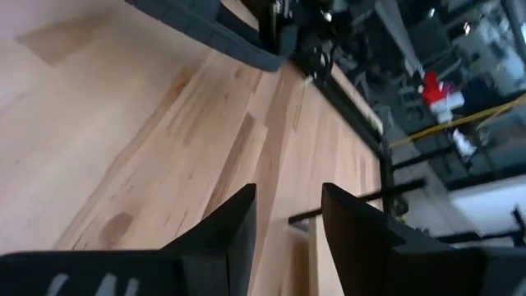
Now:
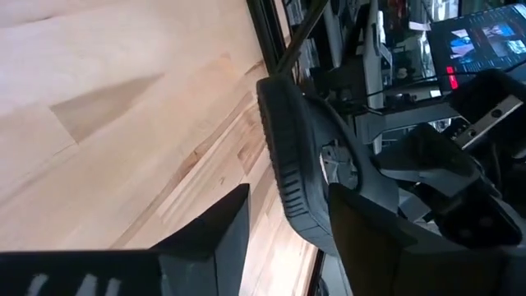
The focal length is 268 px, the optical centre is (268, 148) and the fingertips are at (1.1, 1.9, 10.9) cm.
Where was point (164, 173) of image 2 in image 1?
[156, 91]
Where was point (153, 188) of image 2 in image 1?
[148, 103]
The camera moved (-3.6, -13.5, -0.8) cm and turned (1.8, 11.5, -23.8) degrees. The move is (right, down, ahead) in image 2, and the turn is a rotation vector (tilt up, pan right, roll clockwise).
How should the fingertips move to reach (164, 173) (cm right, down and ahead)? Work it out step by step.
Match in image 1: (156, 91)
Lens distortion: small
Corrected for the turn = (156, 91) rotated by (-1.8, -11.5, 23.8) degrees = (125, 39)
Disparity in y = 39 − 173 = -134 px
Pixels from centre = 39 − 148 = -109 px
Depth = (focal length × move down − pixels from centre × move ahead) / disparity = (268 × (-13.5) − (-109) × (-0.8)) / (-134) = (-3618 − 87.2) / (-134) = -3705.2 / (-134) = 27.7 cm
Right of the camera = (x − centre x) × depth / focal length = (164 − 268) × 27.7 / 268 = -10.7 cm
Down from the camera = (y − centre y) × depth / focal length = (173 − 148) × 27.7 / 268 = 2.6 cm
From the fingertips = (right, down, depth) − fingertips = (-10.7, 2.6, 27.7) − (1.1, 1.9, 10.9) = (-11.8, 0.7, 16.8) cm
Between the fingers? no
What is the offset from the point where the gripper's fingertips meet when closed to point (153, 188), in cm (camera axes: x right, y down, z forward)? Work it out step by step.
Match in image 1: (148, 103)
Lens distortion: small
Corrected for the turn = (148, 103) rotated by (-1.8, -11.5, 23.8) degrees = (110, 46)
Disparity in y = 46 − 188 = -142 px
Pixels from centre = 46 − 148 = -102 px
Depth = (focal length × move down − pixels from centre × move ahead) / disparity = (268 × (-13.5) − (-102) × (-0.8)) / (-142) = (-3618 − 81.6) / (-142) = -3699.6 / (-142) = 26.1 cm
Right of the camera = (x − centre x) × depth / focal length = (153 − 268) × 26.1 / 268 = -11.2 cm
Down from the camera = (y − centre y) × depth / focal length = (188 − 148) × 26.1 / 268 = 3.9 cm
From the fingertips = (right, down, depth) − fingertips = (-11.2, 3.9, 26.1) − (1.1, 1.9, 10.9) = (-12.3, 2.0, 15.2) cm
Between the fingers? no
